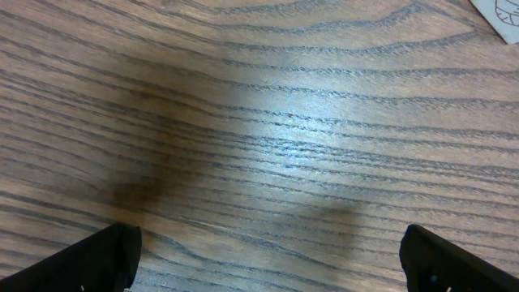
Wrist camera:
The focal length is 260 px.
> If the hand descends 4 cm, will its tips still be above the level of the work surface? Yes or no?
no
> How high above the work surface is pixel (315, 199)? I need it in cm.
0.0 cm
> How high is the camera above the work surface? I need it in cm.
11.3 cm
